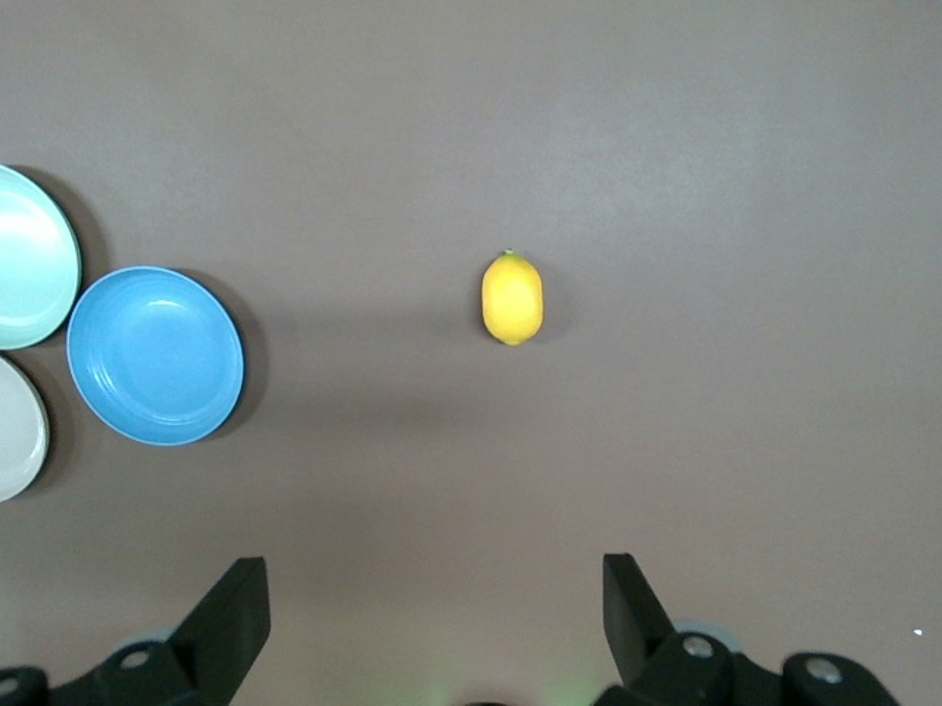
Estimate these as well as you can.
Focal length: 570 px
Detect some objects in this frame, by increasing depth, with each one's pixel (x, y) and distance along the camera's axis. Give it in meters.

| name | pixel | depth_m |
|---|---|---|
| yellow lemon | [511, 287] | 0.535 |
| mint green plate | [40, 258] | 0.609 |
| blue plate | [152, 352] | 0.625 |
| white plate | [24, 424] | 0.647 |

